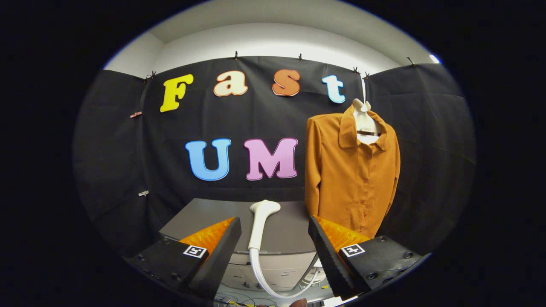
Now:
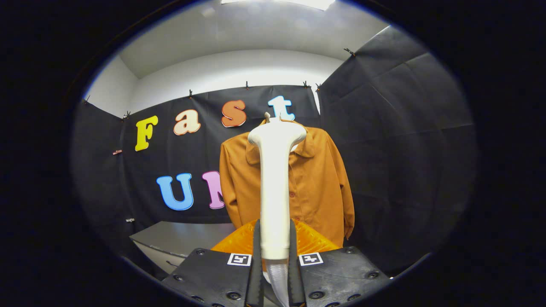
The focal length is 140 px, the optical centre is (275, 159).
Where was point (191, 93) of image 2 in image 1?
[237, 54]
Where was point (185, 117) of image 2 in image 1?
[229, 77]
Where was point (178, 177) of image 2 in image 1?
[214, 143]
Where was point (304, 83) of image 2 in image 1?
[355, 69]
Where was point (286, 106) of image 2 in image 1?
[338, 87]
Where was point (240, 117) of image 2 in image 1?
[293, 88]
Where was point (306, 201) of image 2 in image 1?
[372, 187]
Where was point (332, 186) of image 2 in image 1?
[390, 178]
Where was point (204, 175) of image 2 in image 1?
[246, 143]
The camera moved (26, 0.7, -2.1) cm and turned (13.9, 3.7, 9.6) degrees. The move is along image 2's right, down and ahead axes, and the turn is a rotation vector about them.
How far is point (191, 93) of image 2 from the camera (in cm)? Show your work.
Match in image 1: (237, 54)
Lens distortion: too large to triangulate
Estimated depth ≈ 93.1 cm
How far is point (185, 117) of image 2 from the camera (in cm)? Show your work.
Match in image 1: (229, 77)
Lens distortion: too large to triangulate
Estimated depth ≈ 89.7 cm
